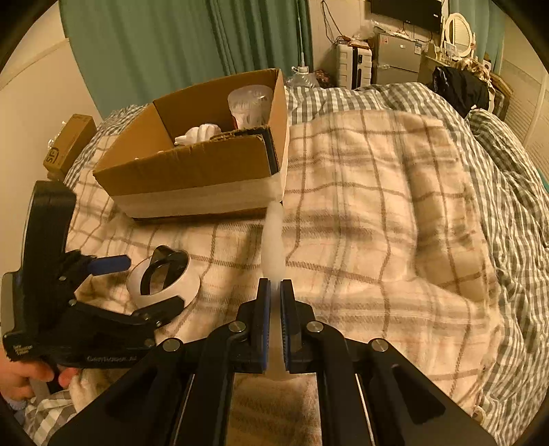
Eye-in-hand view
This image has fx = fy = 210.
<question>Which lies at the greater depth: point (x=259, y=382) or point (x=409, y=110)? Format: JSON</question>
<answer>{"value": "point (x=409, y=110)"}</answer>
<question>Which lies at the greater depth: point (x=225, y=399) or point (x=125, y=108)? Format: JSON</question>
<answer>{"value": "point (x=125, y=108)"}</answer>
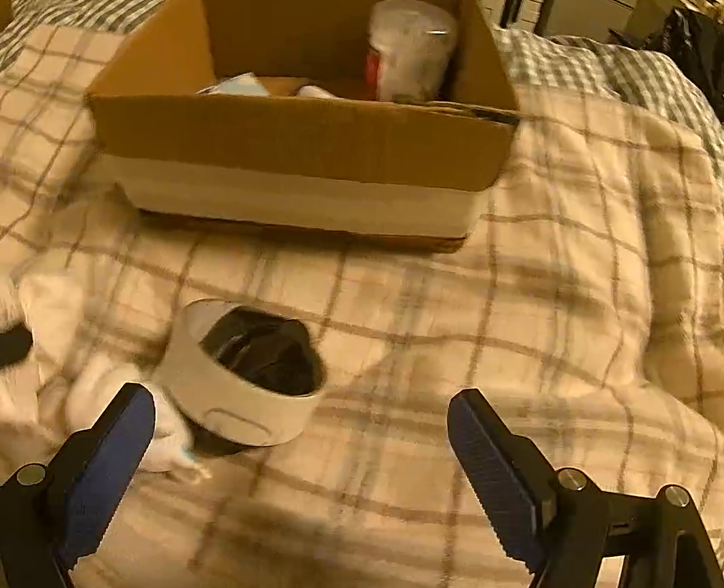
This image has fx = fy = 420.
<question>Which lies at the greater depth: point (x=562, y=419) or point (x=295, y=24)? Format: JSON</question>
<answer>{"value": "point (x=295, y=24)"}</answer>
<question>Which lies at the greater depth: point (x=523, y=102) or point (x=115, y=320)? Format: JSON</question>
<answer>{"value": "point (x=523, y=102)"}</answer>
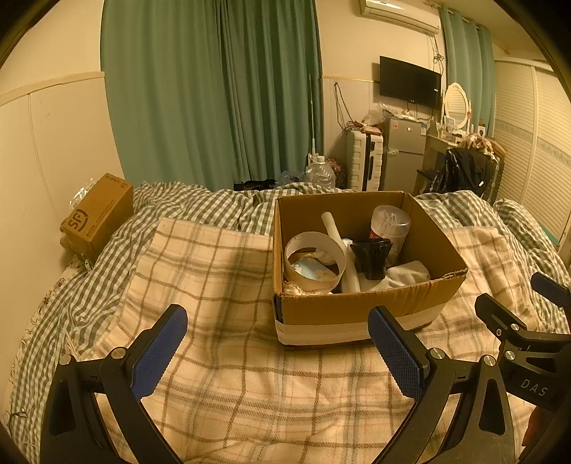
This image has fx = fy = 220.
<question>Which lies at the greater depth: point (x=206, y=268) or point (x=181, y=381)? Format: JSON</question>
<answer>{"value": "point (x=206, y=268)"}</answer>
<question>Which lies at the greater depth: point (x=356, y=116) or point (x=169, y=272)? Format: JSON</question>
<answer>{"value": "point (x=356, y=116)"}</answer>
